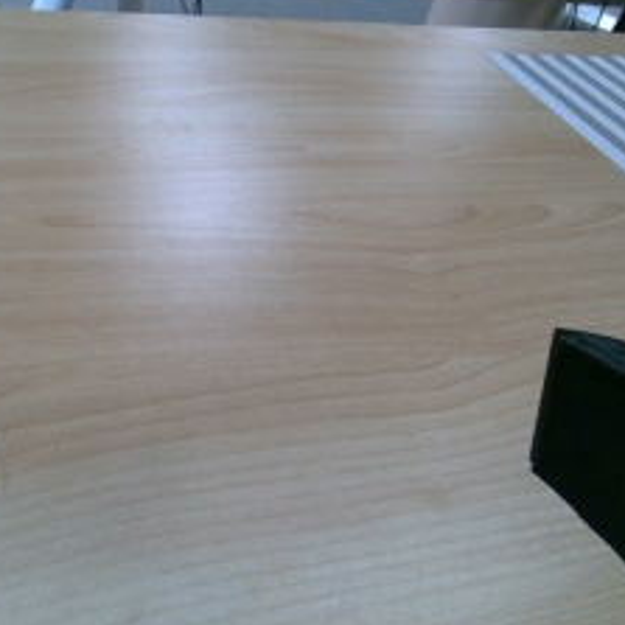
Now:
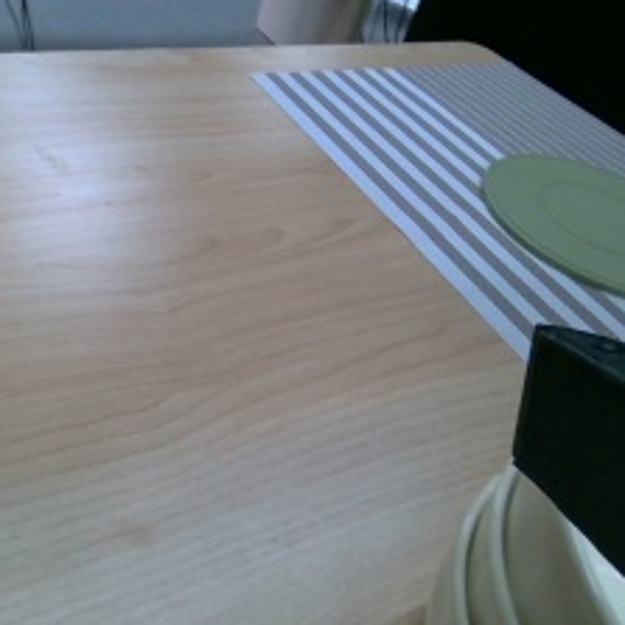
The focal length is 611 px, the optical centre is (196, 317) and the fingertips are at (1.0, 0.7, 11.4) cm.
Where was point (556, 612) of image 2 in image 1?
out of view
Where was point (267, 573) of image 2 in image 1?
[590, 566]
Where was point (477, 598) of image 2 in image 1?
out of view
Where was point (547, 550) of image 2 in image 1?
out of view
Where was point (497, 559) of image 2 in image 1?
out of view
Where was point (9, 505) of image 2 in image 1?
[291, 443]
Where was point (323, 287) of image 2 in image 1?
[604, 271]
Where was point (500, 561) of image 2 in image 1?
out of view
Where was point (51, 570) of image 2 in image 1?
[344, 518]
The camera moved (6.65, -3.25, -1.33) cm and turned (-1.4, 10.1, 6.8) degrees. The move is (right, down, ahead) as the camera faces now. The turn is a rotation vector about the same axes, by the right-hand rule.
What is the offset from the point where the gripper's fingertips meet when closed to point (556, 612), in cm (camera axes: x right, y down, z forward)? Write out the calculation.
Same point in image 1: out of view, so can't triangulate
Depth ≈ 11.8 cm
Right of the camera = (x − centre x) × depth ÷ focal length = (556 − 196) × 11.8 ÷ 611 = 7.0 cm
Down from the camera = (y − centre y) × depth ÷ focal length = (612 − 317) × 11.8 ÷ 611 = 5.7 cm
Offset = (right, down, depth) − fingertips = (7.0, 5.7, 11.8) − (1.0, 0.7, 11.4) = (6.0, 5.0, 0.4) cm
If I closed now, would that point be between the fingertips? no
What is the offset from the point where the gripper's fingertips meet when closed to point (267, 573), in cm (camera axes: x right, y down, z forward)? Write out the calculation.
Same point in image 1: (590, 566)
Lens distortion: small
Without the rotation = (590, 566) rotated by (1.4, -10.1, -6.8) degrees = (472, 489)
Parallax in x = 472 − 267 = 205 px
Pixels from centre = 472 − 196 = 276 px
Depth = (focal length × move right − pixels from centre × move ahead) ÷ parallax = (611 × 6.65 − 276 × (-1.33)) ÷ 205 = (4063.15 − (-367.08)) ÷ 205 = 4430.23 ÷ 205 = 21.6 cm
Right of the camera = (x − centre x) × depth ÷ focal length = (267 − 196) × 21.6 ÷ 611 = 2.5 cm
Down from the camera = (y − centre y) × depth ÷ focal length = (573 − 317) × 21.6 ÷ 611 = 9.1 cm
Offset = (right, down, depth) − fingertips = (2.5, 9.1, 21.6) − (1.0, 0.7, 11.4) = (1.5, 8.4, 10.2) cm
If I closed now, would that point be between the fingertips? no
